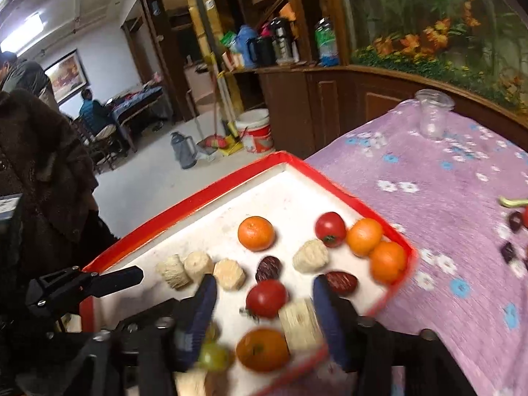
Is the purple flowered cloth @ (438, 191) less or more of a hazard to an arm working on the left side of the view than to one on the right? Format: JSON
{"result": "less"}
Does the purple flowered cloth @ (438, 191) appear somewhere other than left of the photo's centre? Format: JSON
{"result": "yes"}
